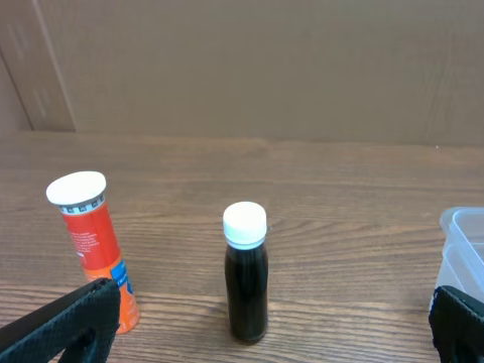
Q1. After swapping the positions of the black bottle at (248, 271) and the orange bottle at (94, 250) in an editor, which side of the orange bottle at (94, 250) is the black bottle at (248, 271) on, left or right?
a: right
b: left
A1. b

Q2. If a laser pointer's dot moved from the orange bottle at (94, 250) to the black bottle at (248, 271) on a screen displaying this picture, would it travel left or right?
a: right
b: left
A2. a

